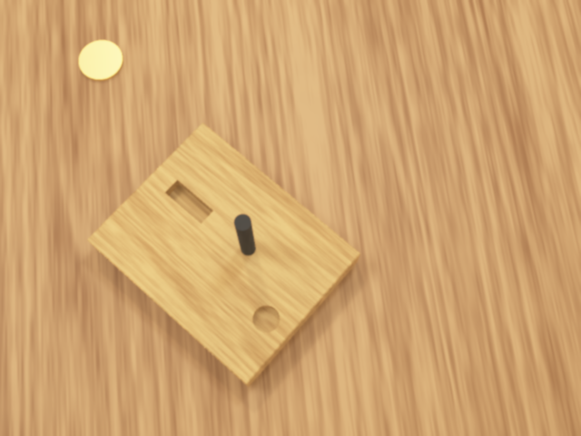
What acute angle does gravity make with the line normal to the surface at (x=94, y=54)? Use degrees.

0°

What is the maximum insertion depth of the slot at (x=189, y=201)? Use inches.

0.3in

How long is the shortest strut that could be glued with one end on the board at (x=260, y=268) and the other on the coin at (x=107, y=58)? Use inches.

2.2in

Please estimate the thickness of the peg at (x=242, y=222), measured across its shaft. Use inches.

0.3in

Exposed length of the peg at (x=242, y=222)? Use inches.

1.6in

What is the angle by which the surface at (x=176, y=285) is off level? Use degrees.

0°

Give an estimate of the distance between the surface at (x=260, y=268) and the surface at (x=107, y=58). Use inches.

5.3in

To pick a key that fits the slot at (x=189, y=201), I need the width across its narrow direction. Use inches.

0.3in

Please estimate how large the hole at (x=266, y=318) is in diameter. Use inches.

0.5in

